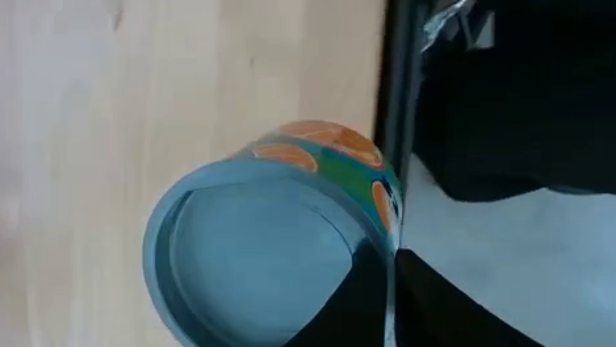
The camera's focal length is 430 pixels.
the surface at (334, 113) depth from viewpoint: 26.4 cm
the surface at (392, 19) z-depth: 26.5 cm
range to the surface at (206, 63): 23.9 cm
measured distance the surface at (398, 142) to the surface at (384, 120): 1.8 cm
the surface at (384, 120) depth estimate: 27.1 cm
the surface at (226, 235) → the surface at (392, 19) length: 20.0 cm
